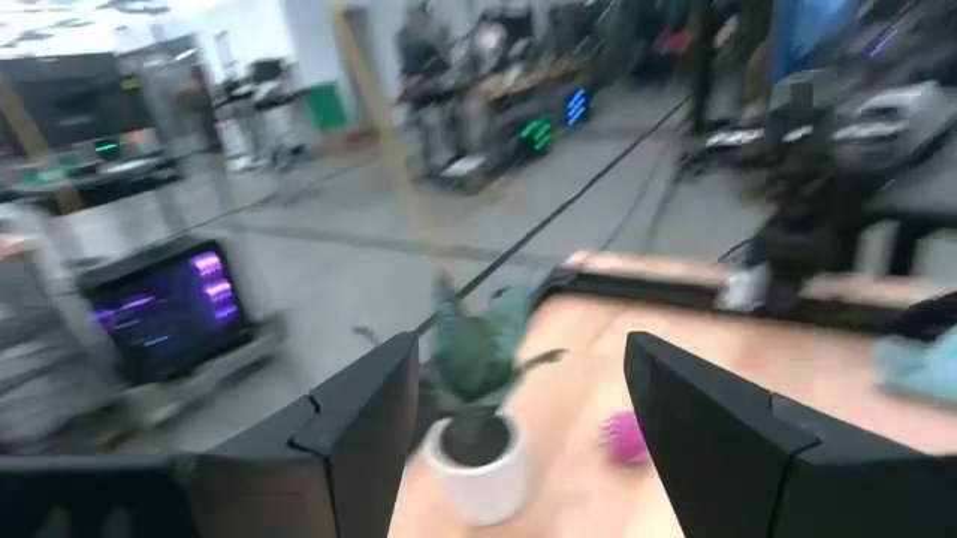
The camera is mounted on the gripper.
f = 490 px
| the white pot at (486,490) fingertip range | 38 centimeters |
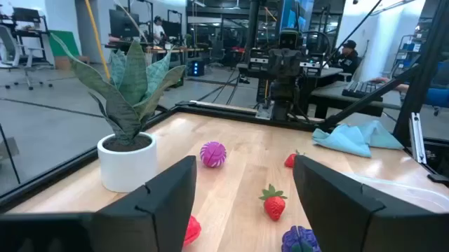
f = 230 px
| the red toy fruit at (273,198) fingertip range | 27 centimeters |
